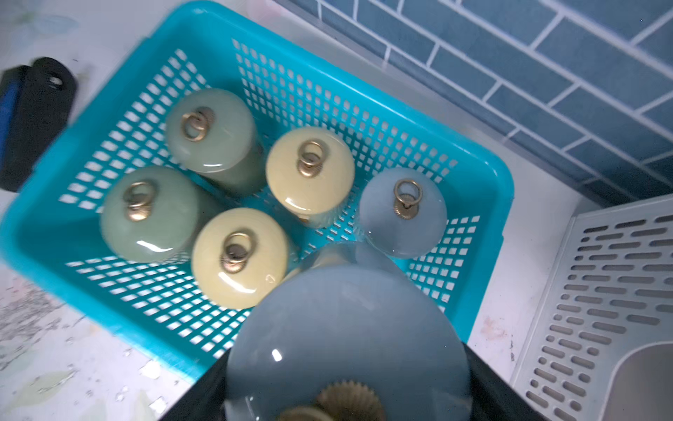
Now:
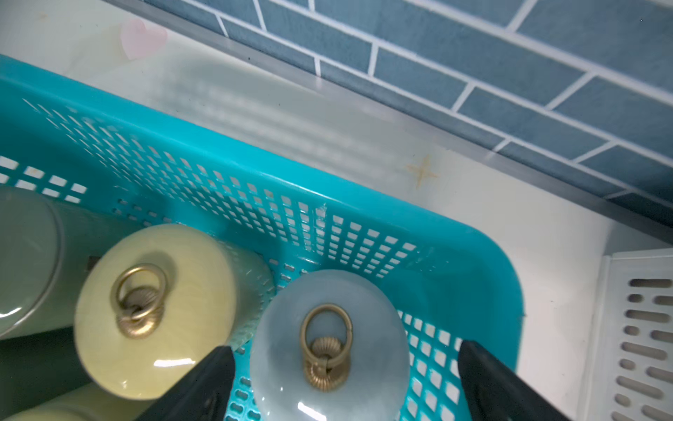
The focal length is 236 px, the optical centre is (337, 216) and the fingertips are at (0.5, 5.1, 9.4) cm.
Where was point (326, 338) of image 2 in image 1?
[407, 195]
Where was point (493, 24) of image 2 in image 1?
[521, 42]
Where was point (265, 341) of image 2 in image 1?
[373, 190]
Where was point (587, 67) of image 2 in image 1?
[575, 80]
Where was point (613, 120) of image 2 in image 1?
[589, 119]
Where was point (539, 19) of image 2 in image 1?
[550, 43]
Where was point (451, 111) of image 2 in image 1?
[481, 101]
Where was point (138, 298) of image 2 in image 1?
[310, 157]
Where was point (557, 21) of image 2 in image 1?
[560, 47]
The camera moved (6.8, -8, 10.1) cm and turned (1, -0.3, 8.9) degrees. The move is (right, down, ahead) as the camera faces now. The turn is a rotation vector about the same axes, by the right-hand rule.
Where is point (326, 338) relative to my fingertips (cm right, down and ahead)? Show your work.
Same point in image 1: (407, 195)
Lens distortion: small
Corrected for the turn = (407, 195) rotated by (-1, 0.3, -8.9) degrees = (404, 188)
Shift in y = 188 - 338 = -150 px
Pixels from centre = 188 - 216 = -28 px
Depth = (focal length * move down - pixels from centre * move ahead) / shift = (236 * (-8) - (-28) * 10.1) / (-150) = (-1888 - (-282.8)) / (-150) = -1605.2 / (-150) = 10.7 cm
Right of the camera: about -0.5 cm
Down from the camera: about 5.1 cm
Offset = (right, down, depth) - fingertips = (-0.5, 5.1, 10.7) - (0.5, 5.1, 9.4) = (-1.0, 0.0, 1.3) cm
Between the fingers? maybe
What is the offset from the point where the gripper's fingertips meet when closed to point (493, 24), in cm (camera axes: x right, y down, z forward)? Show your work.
Same point in image 1: (521, 42)
Lens distortion: small
Corrected for the turn = (521, 42) rotated by (-1, 0.3, -8.9) degrees = (492, 22)
Shift in y = 22 - 24 = -2 px, too small to triangulate
Depth: about 16.9 cm
Right of the camera: about 11.1 cm
Down from the camera: about -12.9 cm
Offset = (right, down, depth) - fingertips = (11.1, -12.9, 16.9) - (0.5, 5.1, 9.4) = (10.6, -18.0, 7.5) cm
Between the fingers? no
